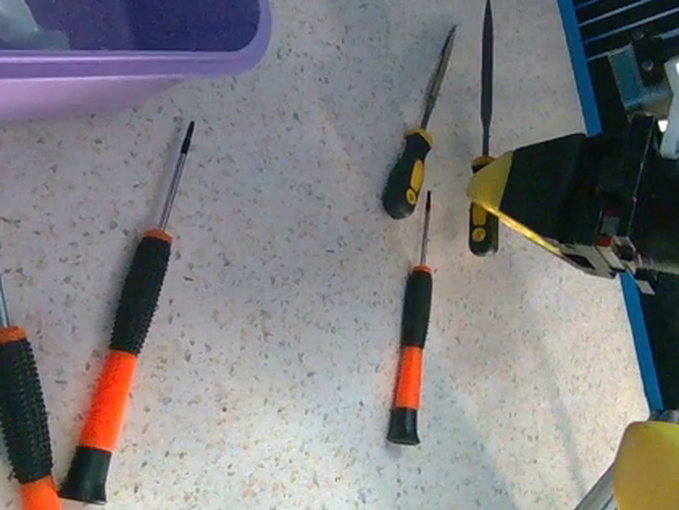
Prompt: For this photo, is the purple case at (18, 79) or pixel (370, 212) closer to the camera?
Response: The purple case at (18, 79).

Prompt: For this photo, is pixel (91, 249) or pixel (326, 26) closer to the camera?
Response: Pixel (91, 249).

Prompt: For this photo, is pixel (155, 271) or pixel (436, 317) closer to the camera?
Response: Pixel (155, 271).

